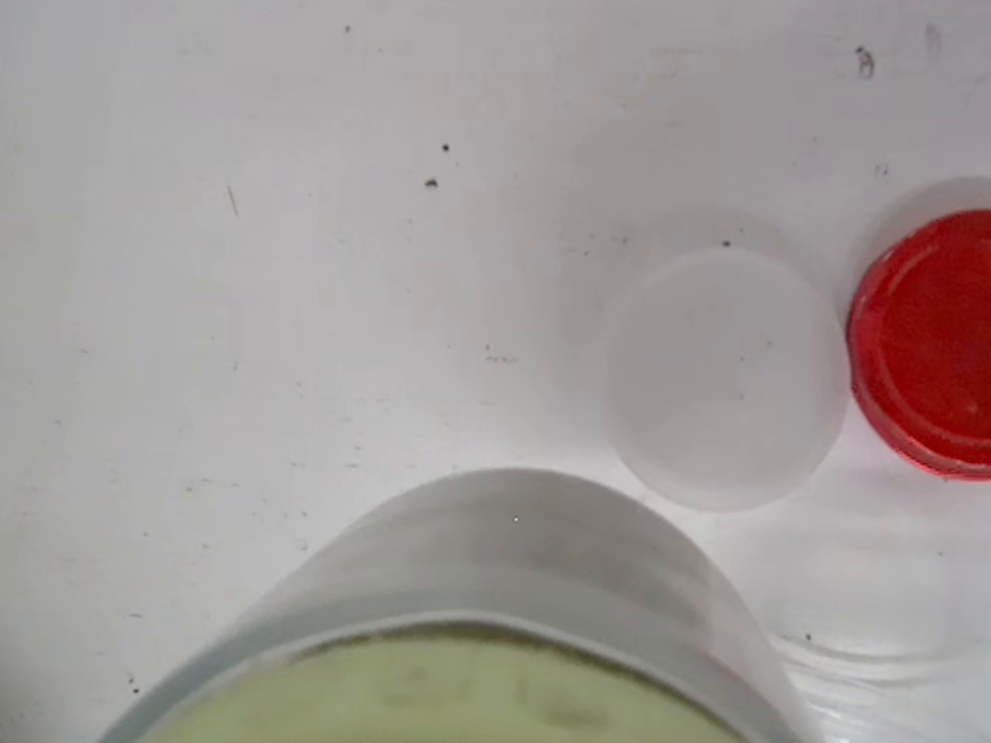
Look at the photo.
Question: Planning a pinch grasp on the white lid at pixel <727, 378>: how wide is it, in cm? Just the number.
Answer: 6.5

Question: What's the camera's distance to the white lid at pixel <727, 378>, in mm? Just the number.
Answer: 271

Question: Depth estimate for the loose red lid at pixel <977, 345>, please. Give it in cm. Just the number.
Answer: 25.3

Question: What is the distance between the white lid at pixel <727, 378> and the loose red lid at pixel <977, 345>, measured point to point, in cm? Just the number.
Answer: 6.2

